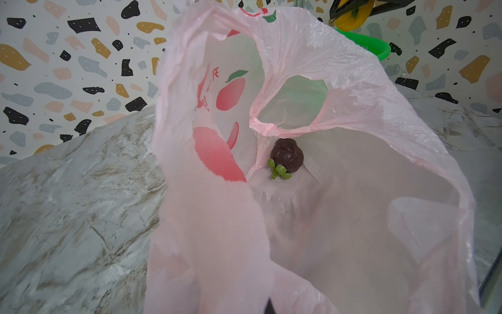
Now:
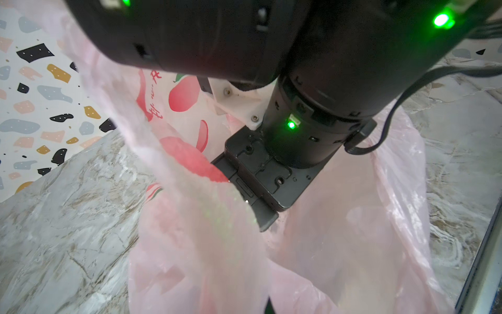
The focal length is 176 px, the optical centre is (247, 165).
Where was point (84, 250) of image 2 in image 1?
[104, 222]
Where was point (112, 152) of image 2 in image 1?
[137, 132]
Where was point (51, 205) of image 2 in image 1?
[73, 172]
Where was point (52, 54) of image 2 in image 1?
[98, 29]
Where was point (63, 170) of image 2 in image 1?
[86, 140]
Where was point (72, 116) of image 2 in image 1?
[103, 90]
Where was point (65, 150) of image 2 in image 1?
[89, 121]
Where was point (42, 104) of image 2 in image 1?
[79, 74]
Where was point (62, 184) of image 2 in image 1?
[85, 154]
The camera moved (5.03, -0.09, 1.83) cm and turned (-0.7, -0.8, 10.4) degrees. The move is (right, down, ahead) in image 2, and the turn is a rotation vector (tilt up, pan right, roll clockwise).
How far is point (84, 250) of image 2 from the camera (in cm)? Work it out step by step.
Same point in image 1: (104, 222)
Lens distortion: small, but non-square pixels can throw off triangulation
Depth by eye: about 30.2 cm
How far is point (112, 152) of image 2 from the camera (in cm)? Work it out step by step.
Same point in image 1: (137, 132)
Lens distortion: small
Corrected for the turn = (137, 132) rotated by (0.7, 0.8, -10.4) degrees = (136, 150)
Disparity in x = 136 - 112 = 24 px
Pixels from centre = 136 - 247 = -111 px
Depth = (focal length * move right - pixels from centre * move ahead) / disparity = (176 * 5.03 - (-111) * 1.83) / 24 = (885.28 - (-203.13)) / 24 = 1088.41 / 24 = 45.4 cm
